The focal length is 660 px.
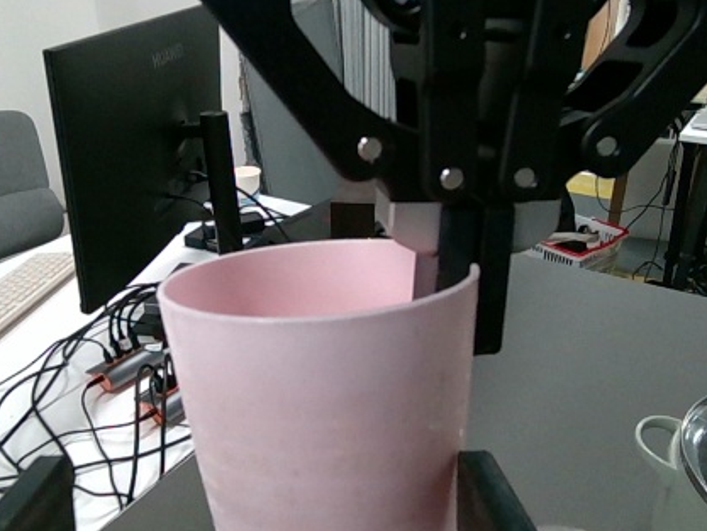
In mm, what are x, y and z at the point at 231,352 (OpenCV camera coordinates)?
(-23, 16, 125)

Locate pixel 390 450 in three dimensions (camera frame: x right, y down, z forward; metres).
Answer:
(0.007, 0.037, 0.134)

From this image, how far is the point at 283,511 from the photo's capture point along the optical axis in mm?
137

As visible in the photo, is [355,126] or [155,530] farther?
[155,530]

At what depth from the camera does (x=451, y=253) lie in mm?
155

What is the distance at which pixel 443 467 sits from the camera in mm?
146

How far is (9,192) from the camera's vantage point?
1.937m

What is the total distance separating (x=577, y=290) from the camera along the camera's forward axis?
112.5 cm

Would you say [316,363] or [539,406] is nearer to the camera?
[316,363]

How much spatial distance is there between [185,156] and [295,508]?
917 mm

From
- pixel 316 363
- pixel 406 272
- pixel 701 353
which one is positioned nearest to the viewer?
pixel 316 363

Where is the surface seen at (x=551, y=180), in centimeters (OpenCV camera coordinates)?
(4.5, -1.9, 15.1)

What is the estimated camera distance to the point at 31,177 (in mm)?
1981

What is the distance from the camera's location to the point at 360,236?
3.967ft

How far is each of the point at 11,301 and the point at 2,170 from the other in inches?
39.85

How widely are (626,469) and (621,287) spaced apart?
44.8cm

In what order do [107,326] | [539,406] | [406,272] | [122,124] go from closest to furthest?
[406,272]
[122,124]
[539,406]
[107,326]

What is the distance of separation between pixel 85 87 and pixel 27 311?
1.737ft

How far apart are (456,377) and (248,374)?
0.045m

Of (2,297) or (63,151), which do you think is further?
(2,297)

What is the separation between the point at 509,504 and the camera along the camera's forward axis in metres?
0.126

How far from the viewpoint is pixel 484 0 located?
0.430 ft

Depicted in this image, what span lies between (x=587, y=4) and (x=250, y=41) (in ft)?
0.222
